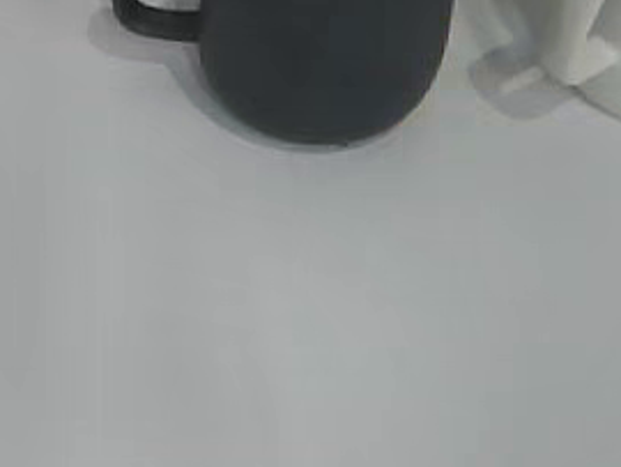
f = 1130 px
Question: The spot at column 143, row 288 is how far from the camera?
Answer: roughly 0.359 m

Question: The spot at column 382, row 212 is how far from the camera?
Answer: roughly 0.392 m

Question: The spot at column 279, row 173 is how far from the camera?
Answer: roughly 0.400 m

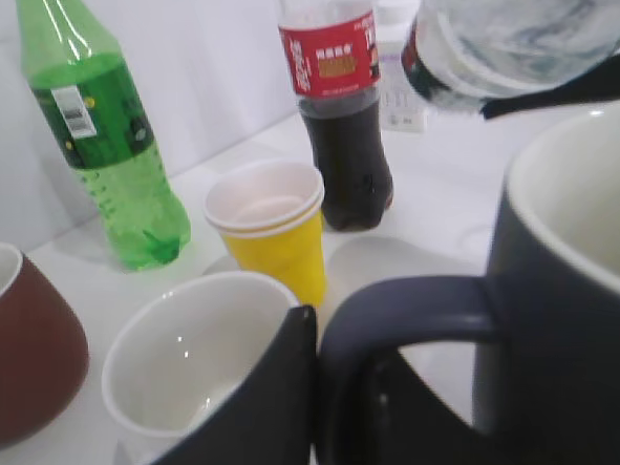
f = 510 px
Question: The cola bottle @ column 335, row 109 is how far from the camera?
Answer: roughly 0.331 m

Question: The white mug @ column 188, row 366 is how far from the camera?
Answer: roughly 0.244 m

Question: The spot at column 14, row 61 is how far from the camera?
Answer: roughly 0.401 m

